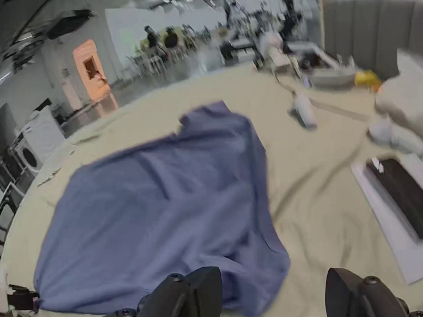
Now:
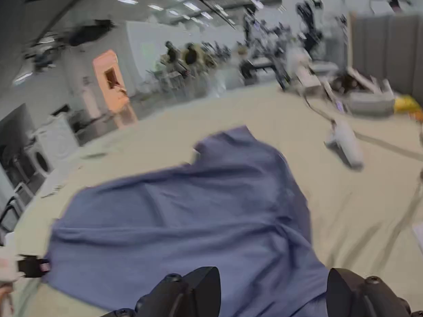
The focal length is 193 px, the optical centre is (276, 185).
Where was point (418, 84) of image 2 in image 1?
[380, 61]
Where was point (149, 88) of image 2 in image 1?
[130, 74]
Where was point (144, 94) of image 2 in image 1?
[124, 80]
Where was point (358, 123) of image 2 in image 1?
[320, 94]
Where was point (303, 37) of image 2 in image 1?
[283, 18]
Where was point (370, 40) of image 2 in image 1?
[340, 25]
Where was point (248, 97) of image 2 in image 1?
[226, 77]
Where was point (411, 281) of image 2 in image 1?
[352, 192]
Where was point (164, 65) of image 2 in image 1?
[144, 50]
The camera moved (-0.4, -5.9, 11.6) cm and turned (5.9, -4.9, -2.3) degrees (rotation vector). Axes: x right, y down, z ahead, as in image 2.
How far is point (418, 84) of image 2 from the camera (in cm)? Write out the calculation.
Match in image 1: (380, 61)
Lens distortion: too large to triangulate
Depth ≈ 43.2 cm
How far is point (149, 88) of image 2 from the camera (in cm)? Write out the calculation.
Match in image 1: (130, 74)
Lens distortion: too large to triangulate
Depth ≈ 502.8 cm
